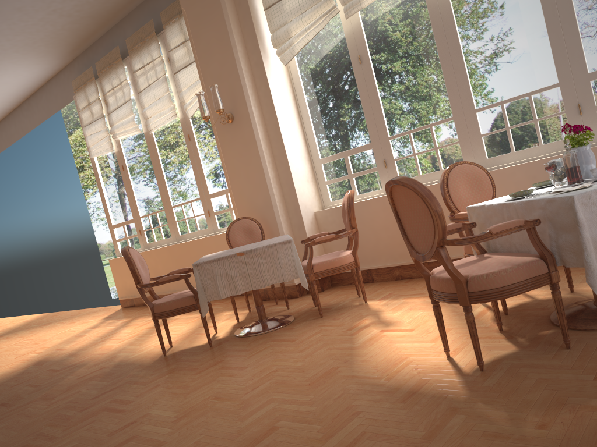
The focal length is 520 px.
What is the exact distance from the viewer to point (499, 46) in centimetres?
401

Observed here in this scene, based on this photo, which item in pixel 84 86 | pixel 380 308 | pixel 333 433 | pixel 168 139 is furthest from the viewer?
pixel 84 86

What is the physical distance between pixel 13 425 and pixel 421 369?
259cm

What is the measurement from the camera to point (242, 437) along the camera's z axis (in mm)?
2234

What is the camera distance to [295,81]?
532 cm

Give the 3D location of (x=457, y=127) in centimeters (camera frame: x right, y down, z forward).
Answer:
(134, -86, 433)

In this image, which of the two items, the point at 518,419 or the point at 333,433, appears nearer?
the point at 518,419

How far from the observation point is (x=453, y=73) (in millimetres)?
4265

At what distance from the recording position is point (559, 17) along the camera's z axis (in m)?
3.70

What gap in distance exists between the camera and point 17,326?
9.50 meters

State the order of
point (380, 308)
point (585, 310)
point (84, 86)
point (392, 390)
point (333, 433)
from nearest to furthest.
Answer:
1. point (333, 433)
2. point (392, 390)
3. point (585, 310)
4. point (380, 308)
5. point (84, 86)

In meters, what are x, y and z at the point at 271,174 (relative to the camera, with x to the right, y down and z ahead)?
(-0.27, -0.56, 5.20)

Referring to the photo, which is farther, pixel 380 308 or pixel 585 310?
pixel 380 308

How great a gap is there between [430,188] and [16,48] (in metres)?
6.18

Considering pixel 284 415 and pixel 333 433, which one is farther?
pixel 284 415

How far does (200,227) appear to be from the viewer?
682 centimetres

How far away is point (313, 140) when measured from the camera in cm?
532

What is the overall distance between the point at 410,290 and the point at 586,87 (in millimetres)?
1980

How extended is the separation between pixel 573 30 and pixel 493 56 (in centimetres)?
57

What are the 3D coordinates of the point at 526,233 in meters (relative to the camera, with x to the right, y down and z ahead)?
(1.07, 0.02, 2.43)

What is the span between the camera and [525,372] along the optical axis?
85.2 inches

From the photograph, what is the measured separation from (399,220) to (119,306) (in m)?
7.11

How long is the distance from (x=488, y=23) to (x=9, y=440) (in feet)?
14.3
